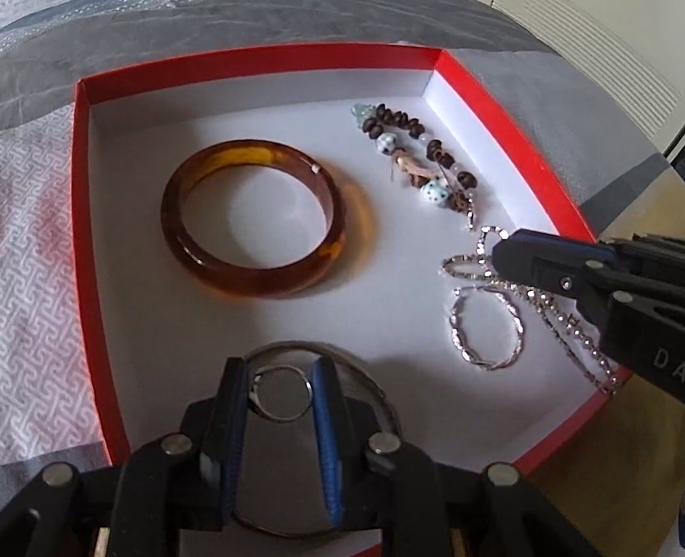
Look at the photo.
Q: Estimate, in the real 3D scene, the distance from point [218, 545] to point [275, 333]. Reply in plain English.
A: Somewhere around 7.7 centimetres.
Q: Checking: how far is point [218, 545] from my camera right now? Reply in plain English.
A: The depth is 9.9 centimetres.
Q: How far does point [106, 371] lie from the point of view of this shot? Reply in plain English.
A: That's 9.1 centimetres.
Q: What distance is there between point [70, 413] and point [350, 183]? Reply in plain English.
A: Around 15.3 centimetres, point to point.
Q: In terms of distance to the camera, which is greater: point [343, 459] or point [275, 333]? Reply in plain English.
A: Point [275, 333], I'd say.
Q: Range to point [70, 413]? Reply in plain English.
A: It's 10.4 centimetres away.
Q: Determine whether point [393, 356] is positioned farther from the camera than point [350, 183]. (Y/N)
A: N
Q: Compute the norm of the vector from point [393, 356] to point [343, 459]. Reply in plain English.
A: 7.3 centimetres
